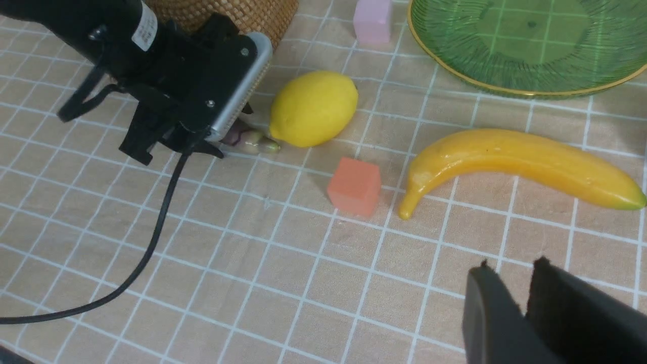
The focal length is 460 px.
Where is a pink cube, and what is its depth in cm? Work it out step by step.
Location: (371, 19)
Edges: (353, 21), (390, 21)
Size in the image = 390 - 353 = 37 px
Actual size ≈ 3.9 cm
Depth = focal length · actual size / size in the image = 460 · 3.9 / 37 = 48.5 cm
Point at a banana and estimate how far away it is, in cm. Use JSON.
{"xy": [511, 152], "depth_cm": 37.6}
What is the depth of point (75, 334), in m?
0.413
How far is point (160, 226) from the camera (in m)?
0.420
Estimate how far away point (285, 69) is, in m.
0.511
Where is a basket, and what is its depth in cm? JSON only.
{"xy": [259, 15], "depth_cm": 48.0}
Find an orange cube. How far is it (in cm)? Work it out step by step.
Location: (356, 182)
Edges: (348, 211), (361, 161)
Size in the image = √((361 - 348)² + (211 - 161)²) = 52 px
Actual size ≈ 4.7 cm
Depth = focal length · actual size / size in the image = 460 · 4.7 / 52 = 41.6 cm
